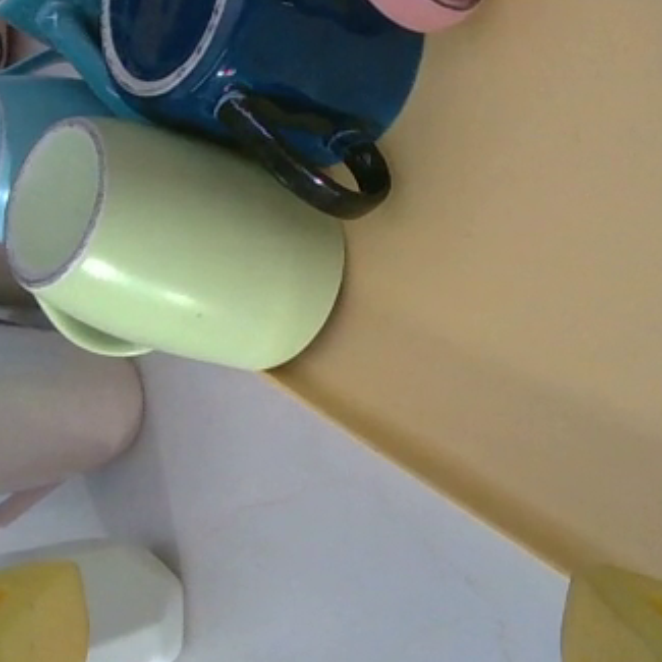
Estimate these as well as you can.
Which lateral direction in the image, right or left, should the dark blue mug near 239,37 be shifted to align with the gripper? Right.
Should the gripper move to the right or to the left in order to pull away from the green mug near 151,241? Right.
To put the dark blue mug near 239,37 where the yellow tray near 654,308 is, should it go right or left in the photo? Right.
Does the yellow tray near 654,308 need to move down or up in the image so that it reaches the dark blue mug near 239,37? Up.
